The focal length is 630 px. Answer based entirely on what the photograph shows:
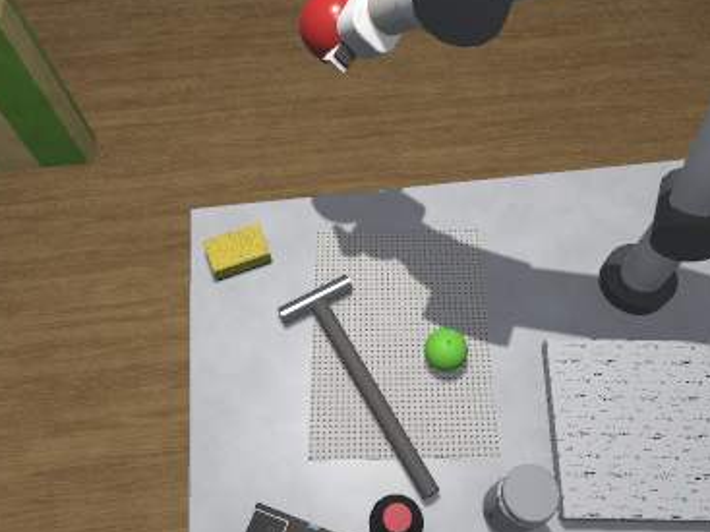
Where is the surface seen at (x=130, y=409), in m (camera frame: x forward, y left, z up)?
(1.662, 0.584, -0.376)

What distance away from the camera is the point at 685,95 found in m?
2.12

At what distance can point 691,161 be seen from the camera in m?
0.68

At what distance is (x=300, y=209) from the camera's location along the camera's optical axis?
3.326 feet

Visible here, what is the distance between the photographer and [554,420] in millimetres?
812

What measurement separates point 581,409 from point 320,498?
0.36m

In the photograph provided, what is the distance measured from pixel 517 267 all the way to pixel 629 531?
0.39m

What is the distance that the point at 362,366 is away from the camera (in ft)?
2.82

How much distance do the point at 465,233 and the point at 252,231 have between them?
1.070ft

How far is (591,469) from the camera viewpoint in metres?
0.78

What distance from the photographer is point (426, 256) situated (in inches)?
38.02

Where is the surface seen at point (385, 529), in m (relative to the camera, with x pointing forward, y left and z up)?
(0.671, -0.034, -0.285)

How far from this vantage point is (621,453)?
30.99 inches

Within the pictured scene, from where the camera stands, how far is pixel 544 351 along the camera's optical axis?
872mm

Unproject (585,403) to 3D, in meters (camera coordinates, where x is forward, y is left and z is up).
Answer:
(0.820, -0.306, -0.183)
